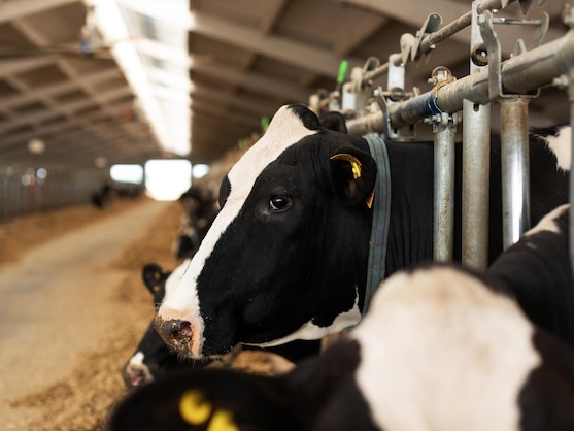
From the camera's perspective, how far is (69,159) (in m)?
33.2

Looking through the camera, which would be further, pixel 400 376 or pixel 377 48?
pixel 377 48

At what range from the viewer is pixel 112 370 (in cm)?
449

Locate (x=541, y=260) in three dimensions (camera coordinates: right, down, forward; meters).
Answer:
(0.47, 0.08, 1.32)

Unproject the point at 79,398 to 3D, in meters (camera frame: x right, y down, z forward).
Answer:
(-1.18, 1.04, 4.01)

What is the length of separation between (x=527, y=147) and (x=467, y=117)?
0.23 m

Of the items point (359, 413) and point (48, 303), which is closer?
point (359, 413)

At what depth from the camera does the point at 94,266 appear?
11.3 m

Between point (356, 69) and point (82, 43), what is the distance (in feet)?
23.6

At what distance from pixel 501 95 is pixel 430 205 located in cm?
58

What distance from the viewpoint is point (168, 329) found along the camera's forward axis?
195 cm

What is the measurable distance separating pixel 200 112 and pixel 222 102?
12.1 ft

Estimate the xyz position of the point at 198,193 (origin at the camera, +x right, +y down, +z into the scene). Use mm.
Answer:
(-1176, -294, 9345)

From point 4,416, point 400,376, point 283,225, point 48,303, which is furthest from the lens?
point 48,303

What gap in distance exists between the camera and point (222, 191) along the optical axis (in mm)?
2279

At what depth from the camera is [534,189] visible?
1989mm

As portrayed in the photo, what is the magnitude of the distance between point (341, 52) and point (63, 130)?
17522 millimetres

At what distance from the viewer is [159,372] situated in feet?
10.5

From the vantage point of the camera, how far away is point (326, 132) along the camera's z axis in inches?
88.6

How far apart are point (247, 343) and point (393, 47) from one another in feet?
20.4

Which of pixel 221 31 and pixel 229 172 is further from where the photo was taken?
pixel 221 31

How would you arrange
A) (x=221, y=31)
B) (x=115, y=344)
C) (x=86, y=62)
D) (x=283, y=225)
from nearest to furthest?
(x=283, y=225) < (x=115, y=344) < (x=221, y=31) < (x=86, y=62)

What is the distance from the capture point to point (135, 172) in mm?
52146
